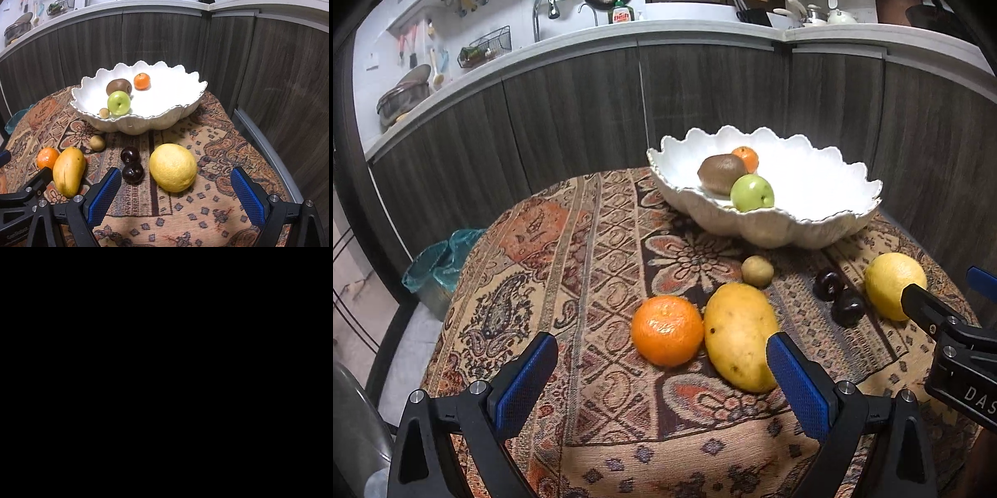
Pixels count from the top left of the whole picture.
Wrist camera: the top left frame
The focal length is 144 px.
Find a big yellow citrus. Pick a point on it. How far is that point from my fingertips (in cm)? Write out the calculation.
Where the fingertips would meet: pixel (176, 167), depth ≈ 12.9 cm
Big yellow citrus: pixel (173, 167), depth ≈ 14.3 cm
Ahead = object depth - fingertip depth = 14.3 - 12.9 = 1.4 cm
Right of the fingertips ≈ -0.4 cm
Down from the fingertips ≈ 0.5 cm
Straight-line distance = √(ahead² + right² + down²) = √(1.4² + (-0.4)² + 0.5²) = 1.5 cm
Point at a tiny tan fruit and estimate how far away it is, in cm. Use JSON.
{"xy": [104, 113], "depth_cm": 24.6}
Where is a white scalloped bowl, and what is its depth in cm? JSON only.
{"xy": [164, 120], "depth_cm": 20.3}
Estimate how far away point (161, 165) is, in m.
0.147
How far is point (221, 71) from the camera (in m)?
0.543
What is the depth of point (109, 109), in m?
0.250
